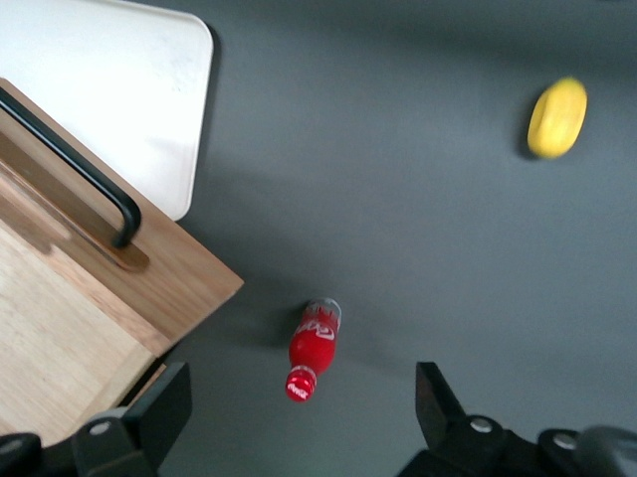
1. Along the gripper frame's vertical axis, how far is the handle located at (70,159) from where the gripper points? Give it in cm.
9.2 cm up
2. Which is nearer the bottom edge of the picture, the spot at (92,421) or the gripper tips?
the spot at (92,421)
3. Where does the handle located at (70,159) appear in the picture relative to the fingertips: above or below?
above
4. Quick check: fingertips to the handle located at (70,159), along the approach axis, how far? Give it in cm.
10.1 cm
